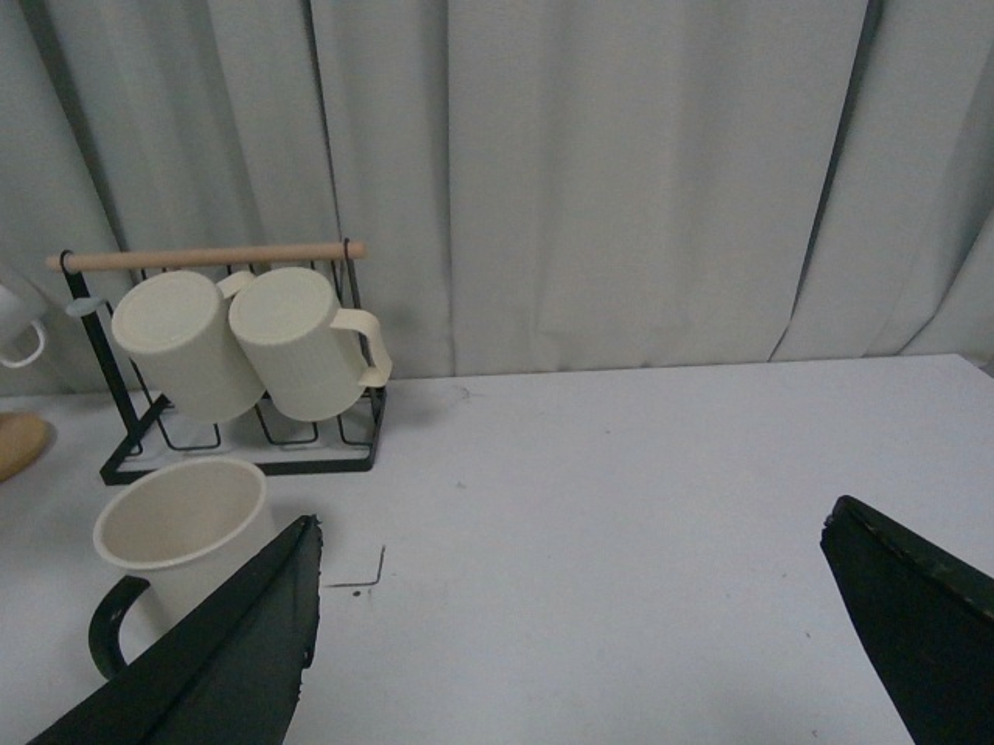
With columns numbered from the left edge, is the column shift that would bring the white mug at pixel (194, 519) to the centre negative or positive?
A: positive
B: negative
A: positive
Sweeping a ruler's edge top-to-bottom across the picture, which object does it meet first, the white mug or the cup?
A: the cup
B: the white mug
A: the cup
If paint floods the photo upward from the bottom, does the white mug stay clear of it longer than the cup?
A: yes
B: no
B: no
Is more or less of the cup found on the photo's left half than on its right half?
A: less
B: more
B: more
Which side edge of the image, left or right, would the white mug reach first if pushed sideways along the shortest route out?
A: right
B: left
B: left
